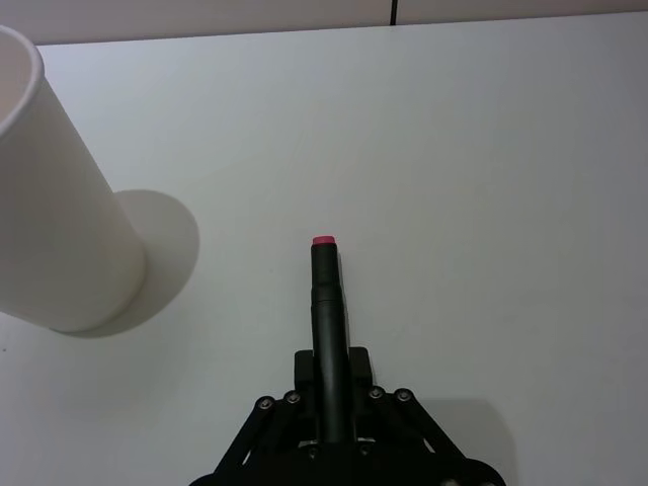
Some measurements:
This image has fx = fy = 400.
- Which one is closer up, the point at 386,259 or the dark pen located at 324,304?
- Closer: the dark pen located at 324,304
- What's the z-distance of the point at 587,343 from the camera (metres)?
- Approximately 0.210 m.
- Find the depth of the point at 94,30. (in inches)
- That's 13.3 in.
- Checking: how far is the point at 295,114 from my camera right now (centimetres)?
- The point at 295,114 sits about 29.3 cm away.
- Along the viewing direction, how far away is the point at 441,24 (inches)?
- 12.8 in from the camera.
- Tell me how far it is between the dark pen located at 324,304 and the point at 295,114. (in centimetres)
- approx 16.7 cm
